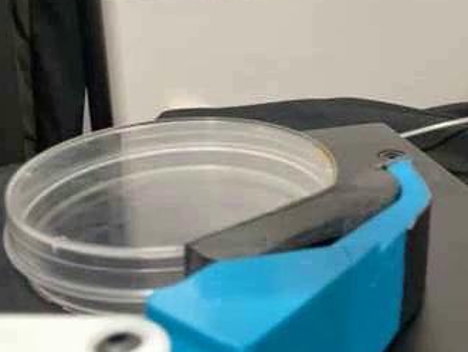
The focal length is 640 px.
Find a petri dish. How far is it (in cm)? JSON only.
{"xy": [153, 172], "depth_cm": 20.4}
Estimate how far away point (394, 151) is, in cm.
26.3
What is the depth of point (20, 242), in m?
0.162
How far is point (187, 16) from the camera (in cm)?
101.6
